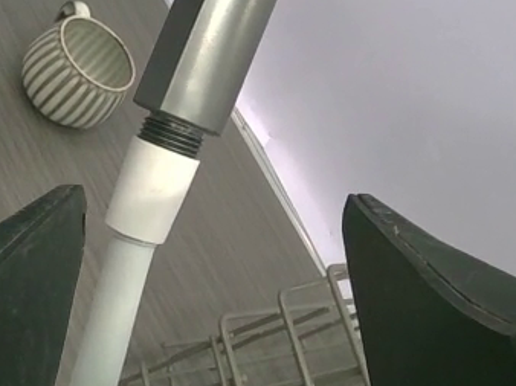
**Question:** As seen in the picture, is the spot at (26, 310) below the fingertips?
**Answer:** Yes.

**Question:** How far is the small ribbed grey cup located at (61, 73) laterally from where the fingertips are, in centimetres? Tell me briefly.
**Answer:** Close to 14.1 cm left.

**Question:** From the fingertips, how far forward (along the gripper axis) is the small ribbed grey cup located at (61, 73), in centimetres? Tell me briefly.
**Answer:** 29.8 cm ahead.

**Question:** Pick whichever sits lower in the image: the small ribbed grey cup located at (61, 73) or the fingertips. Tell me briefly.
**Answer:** In the image, the fingertips appear lower than the small ribbed grey cup located at (61, 73).

